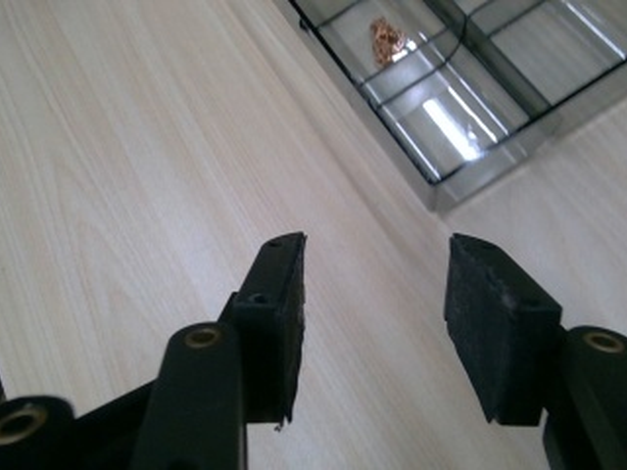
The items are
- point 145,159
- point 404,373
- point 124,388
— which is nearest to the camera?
point 404,373

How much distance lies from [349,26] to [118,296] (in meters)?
0.179

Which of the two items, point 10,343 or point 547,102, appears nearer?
point 547,102

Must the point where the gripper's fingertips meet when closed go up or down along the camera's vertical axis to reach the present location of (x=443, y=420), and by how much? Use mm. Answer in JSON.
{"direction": "down", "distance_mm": 65}

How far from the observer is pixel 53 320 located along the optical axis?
216mm

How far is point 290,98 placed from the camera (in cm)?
21.7

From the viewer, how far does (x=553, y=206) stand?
17.6cm

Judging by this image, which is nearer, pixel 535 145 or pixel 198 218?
pixel 535 145

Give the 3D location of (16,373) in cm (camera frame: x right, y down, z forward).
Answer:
(-14.4, 6.7, 21.2)

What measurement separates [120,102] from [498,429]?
246mm

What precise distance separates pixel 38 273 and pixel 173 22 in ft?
0.511

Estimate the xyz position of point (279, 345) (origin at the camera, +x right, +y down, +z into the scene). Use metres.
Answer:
(-0.006, 0.018, 0.070)

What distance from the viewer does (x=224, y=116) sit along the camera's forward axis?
0.733 ft

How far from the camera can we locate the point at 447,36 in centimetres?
20.2

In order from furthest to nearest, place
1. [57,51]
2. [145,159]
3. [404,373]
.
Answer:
[57,51]
[145,159]
[404,373]

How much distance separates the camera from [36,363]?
8.33 inches

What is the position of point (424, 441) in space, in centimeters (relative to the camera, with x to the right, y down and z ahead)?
(4.4, 8.2, 16.6)

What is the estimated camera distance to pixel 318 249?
7.66 inches

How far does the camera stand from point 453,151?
0.190m

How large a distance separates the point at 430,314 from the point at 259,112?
13.0 centimetres

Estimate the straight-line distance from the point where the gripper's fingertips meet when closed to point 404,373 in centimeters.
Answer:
8.2

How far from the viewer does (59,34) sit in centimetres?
26.3

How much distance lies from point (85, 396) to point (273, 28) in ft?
0.679

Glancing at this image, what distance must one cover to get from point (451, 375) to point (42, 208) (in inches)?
8.78

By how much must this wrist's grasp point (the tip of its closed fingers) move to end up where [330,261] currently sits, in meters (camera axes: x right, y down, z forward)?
(-0.007, 0.003, 0.080)

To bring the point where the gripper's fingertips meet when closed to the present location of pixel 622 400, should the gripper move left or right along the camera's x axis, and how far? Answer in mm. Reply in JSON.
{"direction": "right", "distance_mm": 25}

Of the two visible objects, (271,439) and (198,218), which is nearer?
(271,439)
